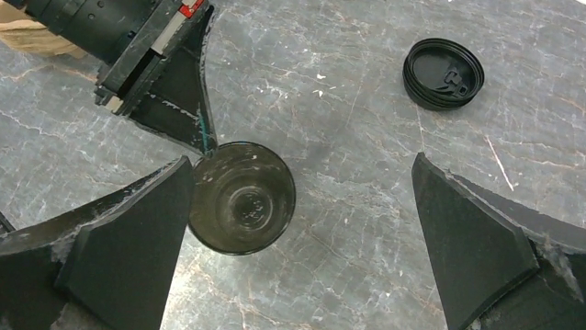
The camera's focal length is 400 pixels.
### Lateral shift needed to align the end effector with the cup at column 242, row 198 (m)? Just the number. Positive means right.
-0.049

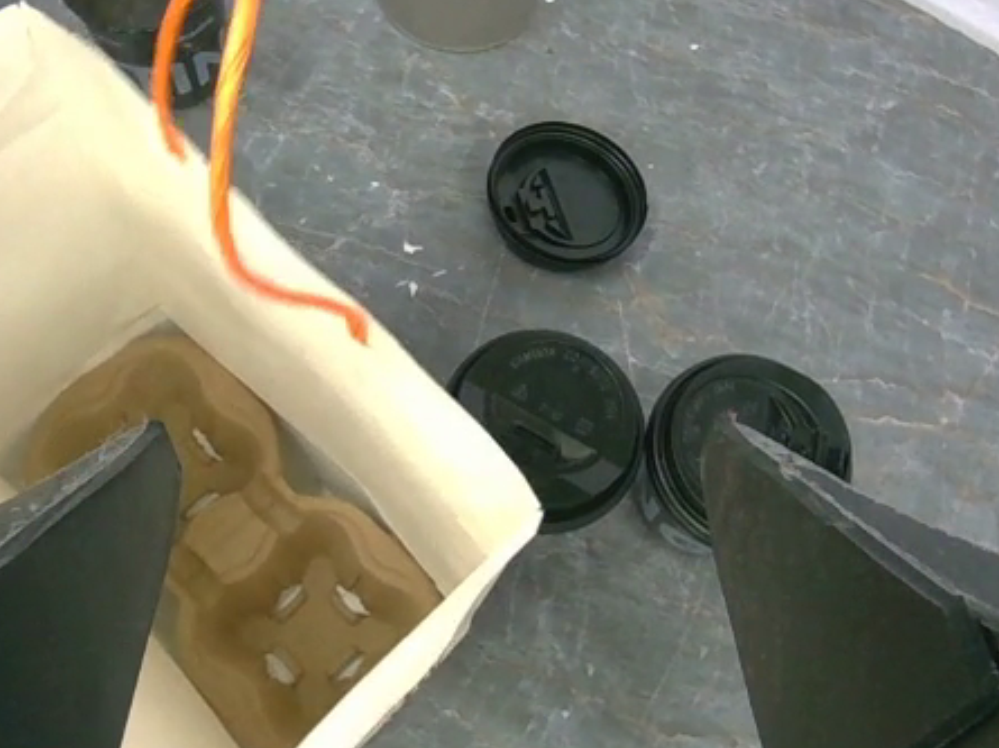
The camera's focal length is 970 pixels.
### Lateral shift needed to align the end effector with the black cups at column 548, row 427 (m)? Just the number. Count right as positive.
+0.044

